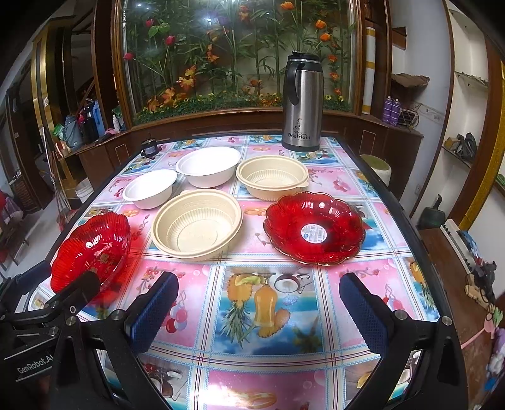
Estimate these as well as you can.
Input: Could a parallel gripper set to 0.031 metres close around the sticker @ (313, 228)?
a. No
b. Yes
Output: a. No
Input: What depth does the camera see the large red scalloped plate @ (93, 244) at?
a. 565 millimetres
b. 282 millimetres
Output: b. 282 millimetres
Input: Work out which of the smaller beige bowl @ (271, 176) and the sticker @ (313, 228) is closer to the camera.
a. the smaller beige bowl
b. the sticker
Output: b. the sticker
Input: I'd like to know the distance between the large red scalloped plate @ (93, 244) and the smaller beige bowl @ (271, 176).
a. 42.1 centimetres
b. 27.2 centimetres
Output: a. 42.1 centimetres
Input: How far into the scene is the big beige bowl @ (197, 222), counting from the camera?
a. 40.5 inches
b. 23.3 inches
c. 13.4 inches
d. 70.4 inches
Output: c. 13.4 inches
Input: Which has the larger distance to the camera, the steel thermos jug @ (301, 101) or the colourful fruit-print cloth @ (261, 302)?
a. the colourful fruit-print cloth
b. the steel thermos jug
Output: b. the steel thermos jug
